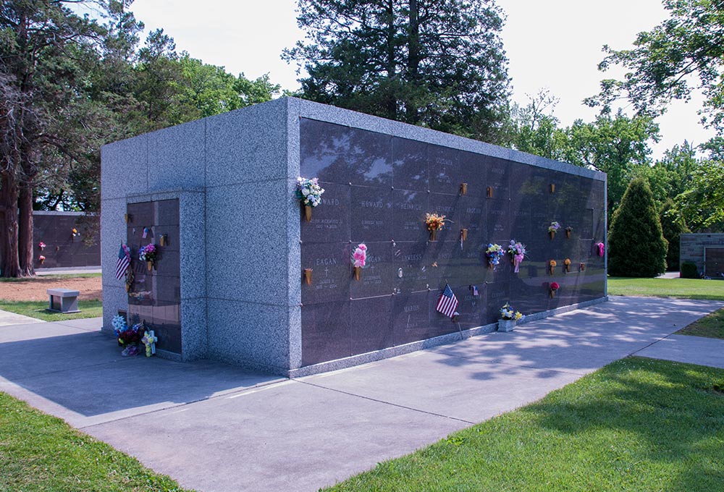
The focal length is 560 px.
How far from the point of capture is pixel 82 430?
17.0ft

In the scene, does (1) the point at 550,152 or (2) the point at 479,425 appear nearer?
(2) the point at 479,425

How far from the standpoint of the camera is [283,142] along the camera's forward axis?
7184mm

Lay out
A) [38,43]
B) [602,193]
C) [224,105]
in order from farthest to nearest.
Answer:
[224,105] → [38,43] → [602,193]

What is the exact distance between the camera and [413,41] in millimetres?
20703

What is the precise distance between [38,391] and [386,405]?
4132 mm

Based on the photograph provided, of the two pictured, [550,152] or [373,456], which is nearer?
[373,456]

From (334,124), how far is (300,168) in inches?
36.0

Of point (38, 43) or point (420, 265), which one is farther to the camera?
point (38, 43)

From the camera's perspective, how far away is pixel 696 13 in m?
16.3

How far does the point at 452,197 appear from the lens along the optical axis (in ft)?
32.8

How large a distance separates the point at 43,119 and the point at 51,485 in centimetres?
1901

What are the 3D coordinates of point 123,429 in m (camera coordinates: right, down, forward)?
(-2.23, 1.72, 5.26)

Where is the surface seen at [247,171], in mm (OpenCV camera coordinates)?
(-1571, -1022, 7730)

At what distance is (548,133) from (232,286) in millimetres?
40319

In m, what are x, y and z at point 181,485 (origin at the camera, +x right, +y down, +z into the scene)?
(-1.30, 1.73, 4.05)

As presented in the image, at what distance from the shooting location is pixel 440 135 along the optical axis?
9.74 metres

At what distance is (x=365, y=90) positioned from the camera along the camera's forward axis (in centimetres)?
2066

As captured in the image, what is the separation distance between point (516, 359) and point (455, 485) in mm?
4816

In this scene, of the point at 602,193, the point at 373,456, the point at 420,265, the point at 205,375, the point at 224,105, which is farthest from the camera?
the point at 224,105

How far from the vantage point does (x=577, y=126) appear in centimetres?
5047

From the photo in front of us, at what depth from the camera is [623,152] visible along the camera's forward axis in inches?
1822

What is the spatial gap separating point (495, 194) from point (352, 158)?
418 centimetres
